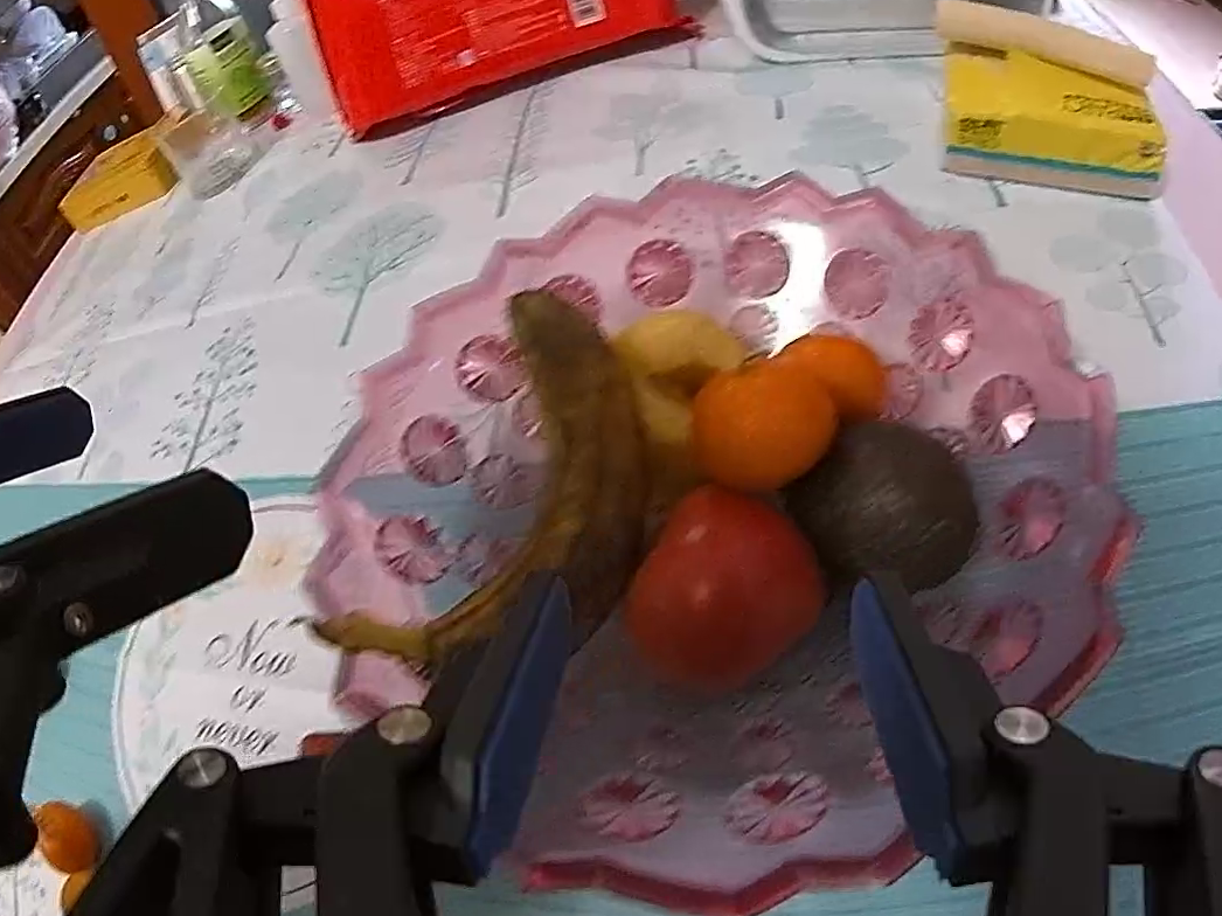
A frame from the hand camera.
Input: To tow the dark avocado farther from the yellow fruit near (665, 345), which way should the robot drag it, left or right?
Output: right
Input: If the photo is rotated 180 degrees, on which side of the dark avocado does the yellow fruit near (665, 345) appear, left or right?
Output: right
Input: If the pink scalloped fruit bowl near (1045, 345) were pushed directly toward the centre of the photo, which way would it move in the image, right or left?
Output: left
